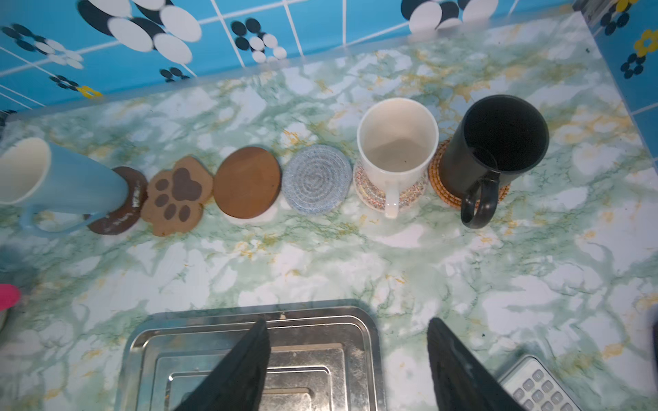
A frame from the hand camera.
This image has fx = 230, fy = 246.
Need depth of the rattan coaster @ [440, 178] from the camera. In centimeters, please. About 32.4 centimeters from the camera.
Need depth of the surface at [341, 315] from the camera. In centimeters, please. About 29.3 centimeters from the camera.
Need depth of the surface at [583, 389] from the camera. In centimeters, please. About 25.0 centimeters from the camera.
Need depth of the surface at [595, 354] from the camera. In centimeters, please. About 25.8 centimeters from the camera.
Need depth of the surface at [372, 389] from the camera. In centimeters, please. About 27.0 centimeters from the camera.
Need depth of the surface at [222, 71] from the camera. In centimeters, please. About 47.2 centimeters from the camera.
